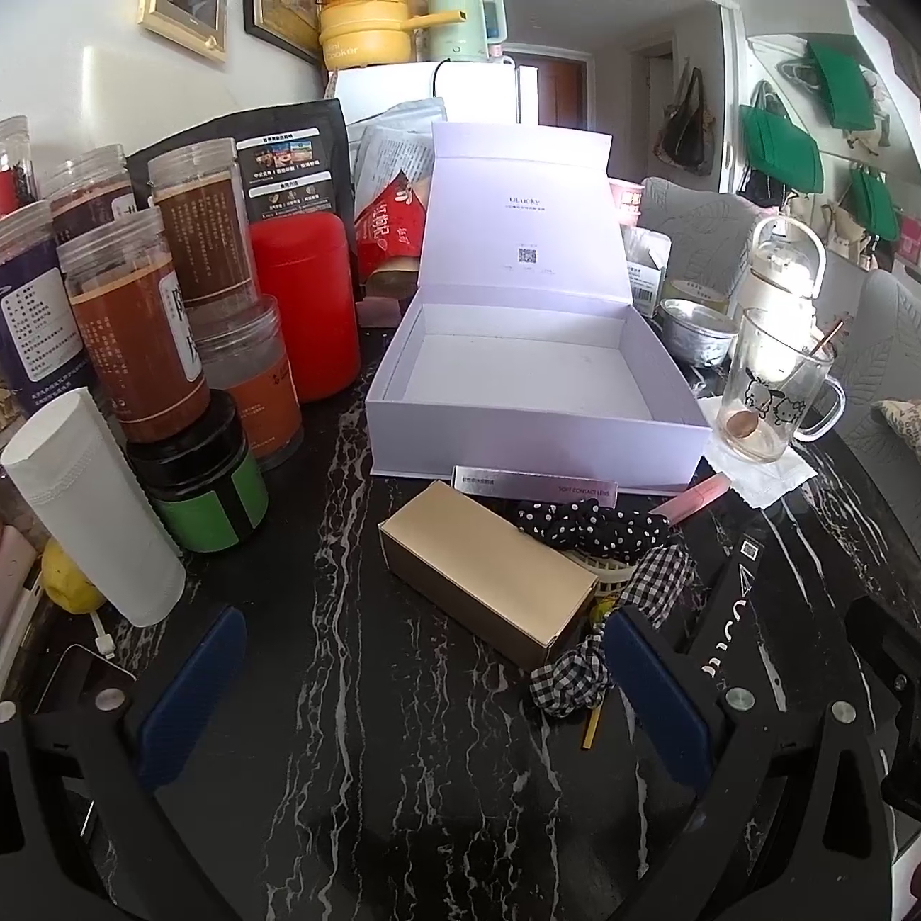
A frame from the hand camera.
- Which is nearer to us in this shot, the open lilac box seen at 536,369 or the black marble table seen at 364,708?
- It looks like the black marble table is nearer.
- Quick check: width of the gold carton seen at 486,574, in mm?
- Maybe 54 mm.
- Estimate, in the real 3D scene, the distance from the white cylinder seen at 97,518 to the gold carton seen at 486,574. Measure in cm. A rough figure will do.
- ~19 cm
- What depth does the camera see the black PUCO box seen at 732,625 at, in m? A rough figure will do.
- It's roughly 0.17 m from the lens.
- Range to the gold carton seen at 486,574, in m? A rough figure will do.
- The camera is 0.19 m from the gold carton seen at 486,574.
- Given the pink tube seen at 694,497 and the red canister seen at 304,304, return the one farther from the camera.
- That's the red canister.
